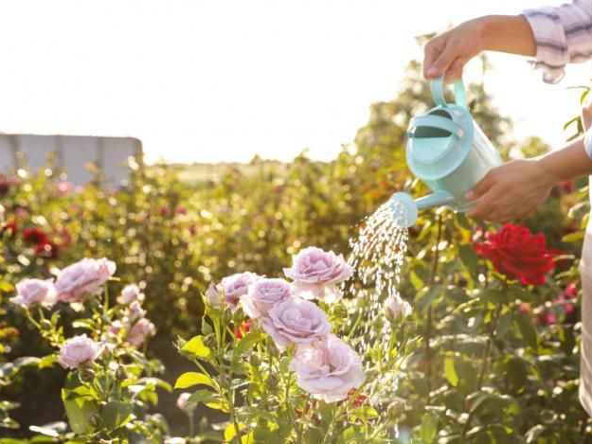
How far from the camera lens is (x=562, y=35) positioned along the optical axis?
1449mm

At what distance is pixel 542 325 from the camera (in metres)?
2.38

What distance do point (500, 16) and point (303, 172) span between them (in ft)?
6.51

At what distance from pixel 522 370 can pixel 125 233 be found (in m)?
2.10

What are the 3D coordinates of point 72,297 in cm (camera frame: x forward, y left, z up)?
(147, 45, -15)

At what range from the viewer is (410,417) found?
1794mm

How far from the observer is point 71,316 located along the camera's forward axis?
9.89 feet

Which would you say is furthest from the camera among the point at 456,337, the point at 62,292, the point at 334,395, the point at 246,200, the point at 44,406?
the point at 246,200

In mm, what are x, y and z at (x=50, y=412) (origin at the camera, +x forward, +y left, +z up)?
(2916, 977, -759)

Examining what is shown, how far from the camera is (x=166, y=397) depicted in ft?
10.1

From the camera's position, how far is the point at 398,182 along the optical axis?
2442 millimetres

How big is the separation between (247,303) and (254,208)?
2573 mm

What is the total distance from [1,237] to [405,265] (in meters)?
1.60

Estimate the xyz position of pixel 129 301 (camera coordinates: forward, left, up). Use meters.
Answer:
(1.57, 0.36, -0.17)

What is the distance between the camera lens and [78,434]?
1.35 m

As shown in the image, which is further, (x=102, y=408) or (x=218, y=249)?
(x=218, y=249)

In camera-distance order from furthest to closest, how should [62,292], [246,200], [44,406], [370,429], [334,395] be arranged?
1. [246,200]
2. [44,406]
3. [62,292]
4. [370,429]
5. [334,395]

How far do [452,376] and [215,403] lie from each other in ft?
2.55

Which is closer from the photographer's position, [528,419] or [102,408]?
[102,408]

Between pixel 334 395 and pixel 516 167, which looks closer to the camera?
pixel 334 395

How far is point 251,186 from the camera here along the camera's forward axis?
3734 millimetres

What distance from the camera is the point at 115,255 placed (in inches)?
129

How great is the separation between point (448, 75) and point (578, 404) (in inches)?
38.3
